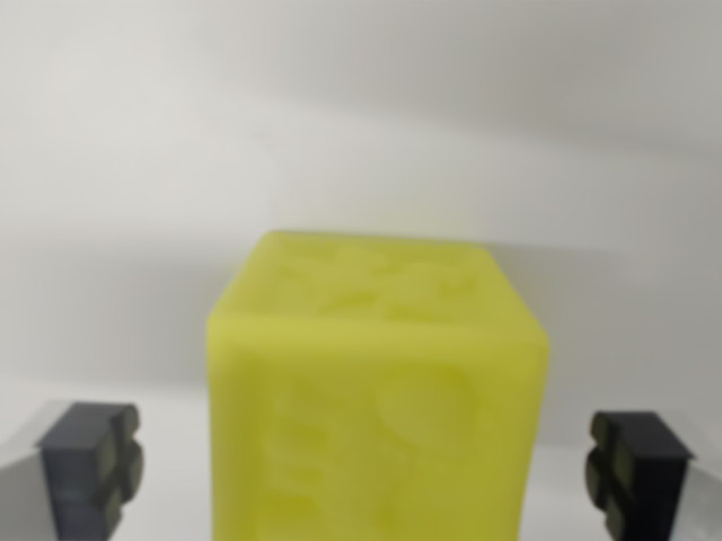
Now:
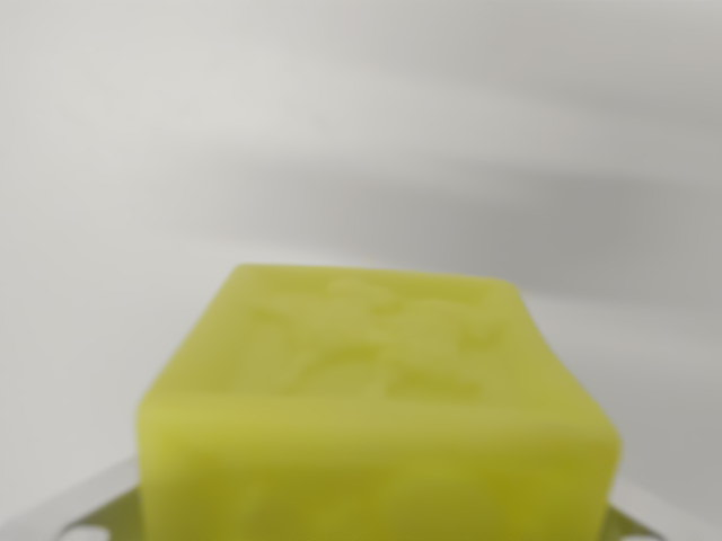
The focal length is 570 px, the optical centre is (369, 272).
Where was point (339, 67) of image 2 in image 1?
[300, 34]
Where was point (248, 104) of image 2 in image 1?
[125, 109]
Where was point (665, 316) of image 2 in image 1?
out of view
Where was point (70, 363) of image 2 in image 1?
out of view
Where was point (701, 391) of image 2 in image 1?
out of view
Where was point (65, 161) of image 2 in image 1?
out of view
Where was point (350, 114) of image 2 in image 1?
[325, 128]
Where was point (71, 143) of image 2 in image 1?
out of view
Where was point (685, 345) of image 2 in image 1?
out of view
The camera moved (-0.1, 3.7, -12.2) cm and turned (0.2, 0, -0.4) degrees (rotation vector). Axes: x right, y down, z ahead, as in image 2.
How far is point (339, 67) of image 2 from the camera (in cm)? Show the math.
In image 1: (300, 34)
Lens distortion: small
Corrected for the turn = (300, 34) rotated by (-0.2, 0, 0.4) degrees = (302, 36)
Disparity in x = 302 - 339 = -37 px
Pixels from centre = 302 - 369 = -67 px
Depth = (focal length · move right - pixels from centre · move ahead) / disparity = (570 · (-0.1) - (-67) · (-12.2)) / (-37) = (-57 - 817.4) / (-37) = -874.4 / (-37) = 23.6 cm
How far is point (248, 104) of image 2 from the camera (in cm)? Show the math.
In image 1: (125, 109)
Lens distortion: small
Corrected for the turn = (125, 109) rotated by (-0.2, 0, 0.4) degrees = (126, 109)
Disparity in x = 126 - 248 = -122 px
Pixels from centre = 126 - 369 = -243 px
Depth = (focal length · move right - pixels from centre · move ahead) / disparity = (570 · (-0.1) - (-243) · (-12.2)) / (-122) = (-57 - 2964.6) / (-122) = -3021.6 / (-122) = 24.8 cm
